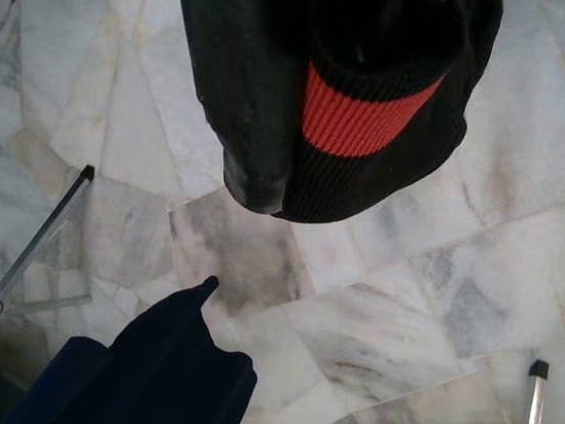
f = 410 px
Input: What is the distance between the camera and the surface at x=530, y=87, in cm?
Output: 64.3 centimetres
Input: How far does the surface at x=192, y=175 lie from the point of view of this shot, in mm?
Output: 881 millimetres
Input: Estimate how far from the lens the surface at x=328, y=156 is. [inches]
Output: 2.7 inches
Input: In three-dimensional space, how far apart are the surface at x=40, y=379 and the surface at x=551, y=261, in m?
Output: 0.804 metres
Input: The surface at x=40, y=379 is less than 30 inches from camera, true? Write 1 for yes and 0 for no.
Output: 1
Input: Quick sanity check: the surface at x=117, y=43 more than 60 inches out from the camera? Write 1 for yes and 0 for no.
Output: 0
